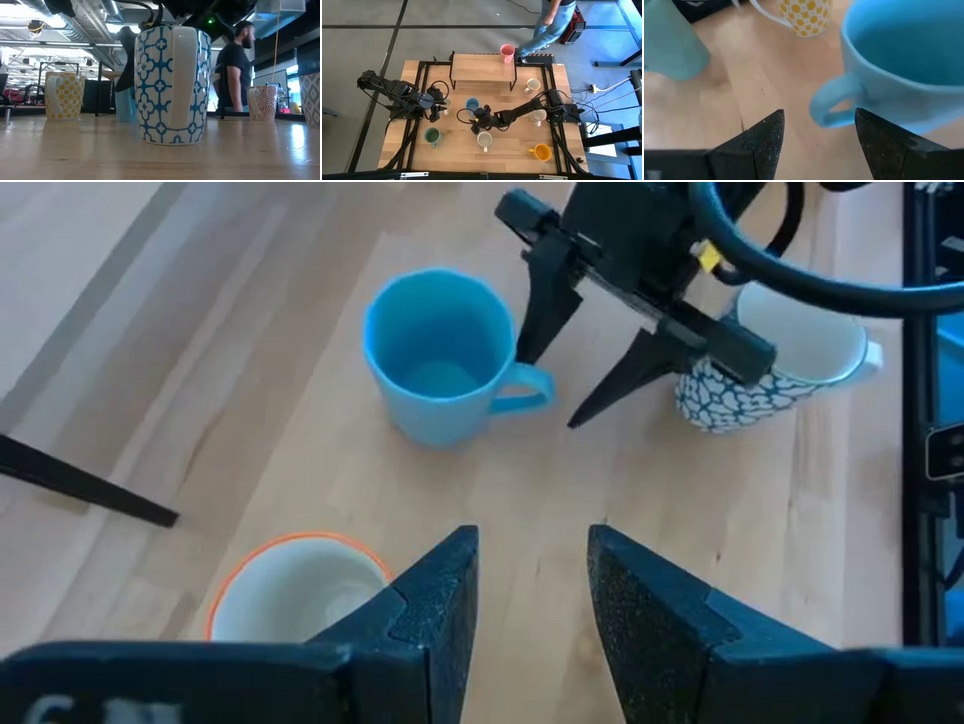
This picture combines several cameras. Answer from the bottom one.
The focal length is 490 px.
Estimate depth: the handle seen at (x=524, y=378). Measure in millimetres. A rough figure will do. Reply in plain English.
301 mm.
